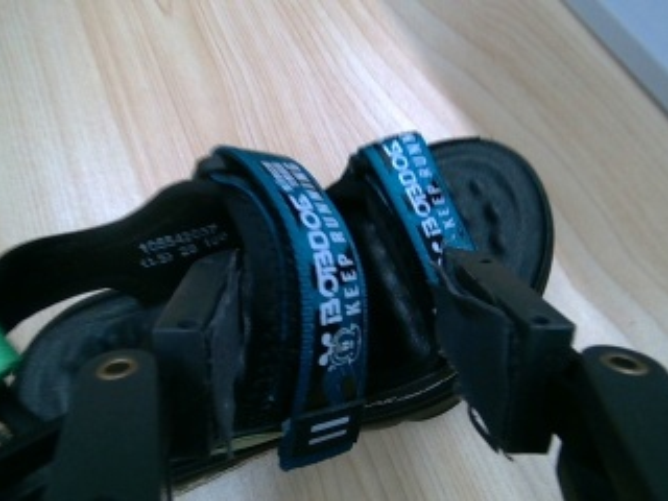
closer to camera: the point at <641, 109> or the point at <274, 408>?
point at <274, 408>
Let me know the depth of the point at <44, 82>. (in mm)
209
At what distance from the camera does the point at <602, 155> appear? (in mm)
204
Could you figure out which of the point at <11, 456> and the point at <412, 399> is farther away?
point at <412, 399>
